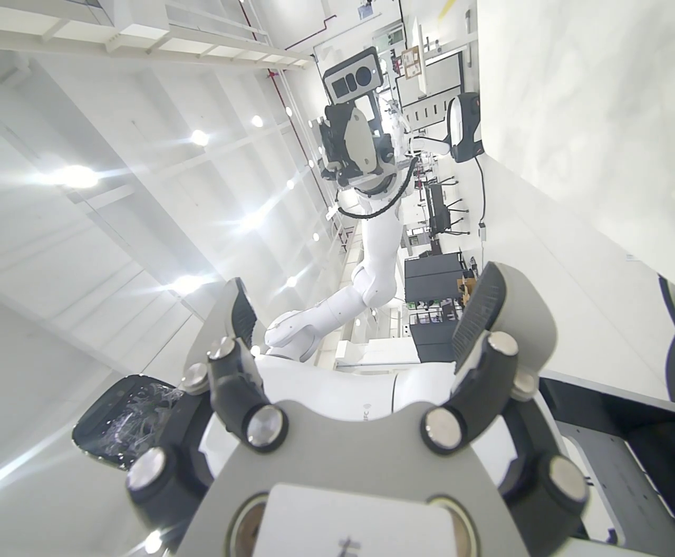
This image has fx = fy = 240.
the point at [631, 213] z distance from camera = 7.8 inches
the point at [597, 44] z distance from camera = 7.9 inches
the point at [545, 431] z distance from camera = 2.5 inches
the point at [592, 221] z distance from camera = 9.7 inches
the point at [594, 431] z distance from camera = 18.0 inches
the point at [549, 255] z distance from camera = 69.9 inches
